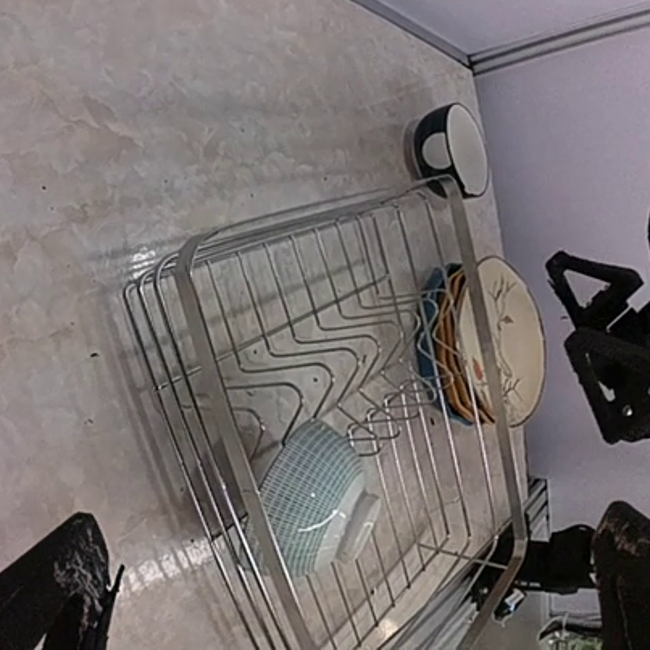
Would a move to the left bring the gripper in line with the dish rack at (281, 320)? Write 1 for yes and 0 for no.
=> 1
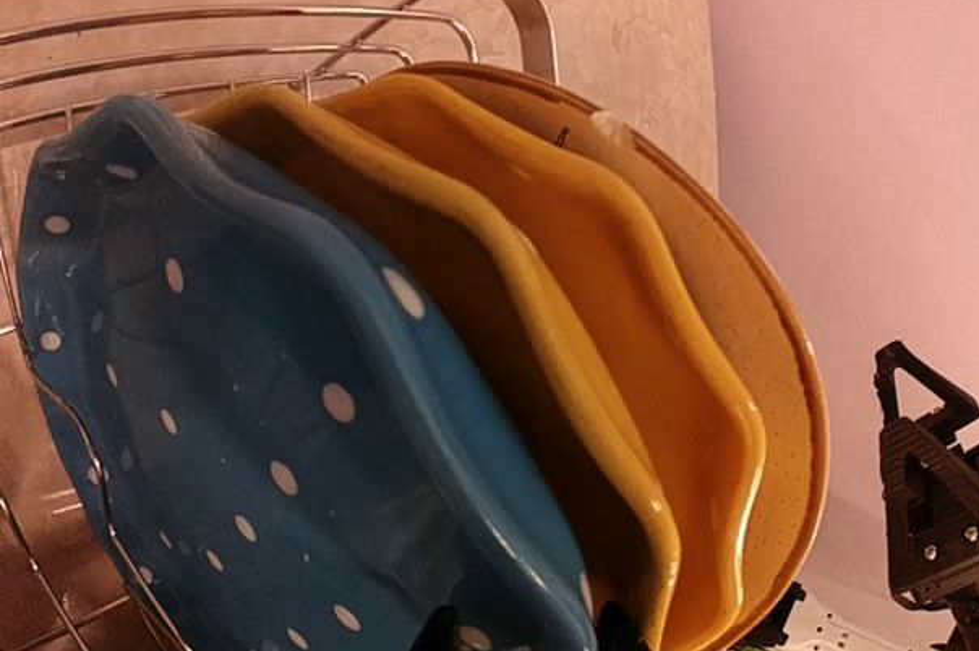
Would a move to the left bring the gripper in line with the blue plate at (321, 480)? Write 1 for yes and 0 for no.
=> 1
